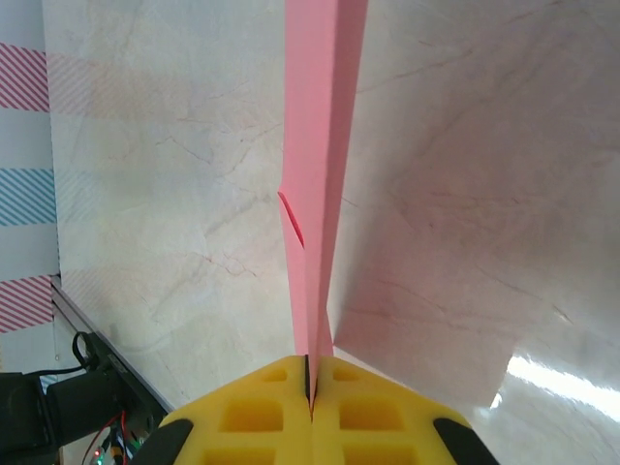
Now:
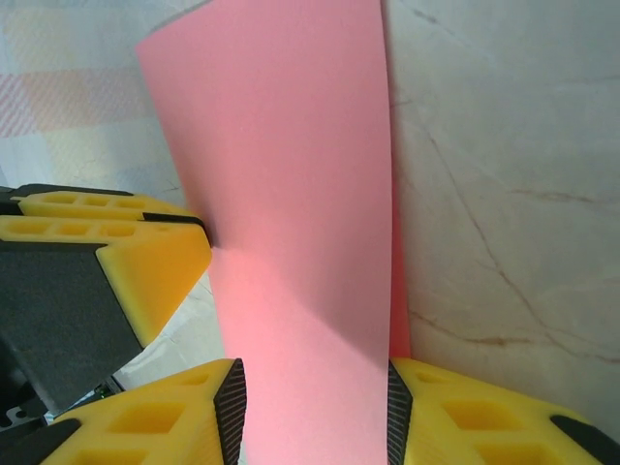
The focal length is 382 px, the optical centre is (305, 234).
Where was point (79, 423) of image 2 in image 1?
on the gripper
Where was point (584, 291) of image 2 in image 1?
out of view
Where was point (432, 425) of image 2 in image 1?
on the gripper
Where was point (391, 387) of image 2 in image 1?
on the gripper
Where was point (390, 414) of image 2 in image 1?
on the gripper
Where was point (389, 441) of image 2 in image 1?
on the gripper
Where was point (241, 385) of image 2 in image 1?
on the gripper
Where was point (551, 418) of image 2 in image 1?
on the gripper
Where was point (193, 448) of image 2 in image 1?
on the gripper
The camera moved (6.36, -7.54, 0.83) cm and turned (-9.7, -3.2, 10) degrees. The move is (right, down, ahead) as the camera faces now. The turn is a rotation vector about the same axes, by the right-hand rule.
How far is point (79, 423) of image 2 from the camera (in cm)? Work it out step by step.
Match in image 1: it moves with the camera, so can't triangulate
Depth by eye ≈ 6.2 cm
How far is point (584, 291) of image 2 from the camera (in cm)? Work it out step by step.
Match in image 1: out of view, so can't triangulate
Depth by eye ≈ 6.0 cm
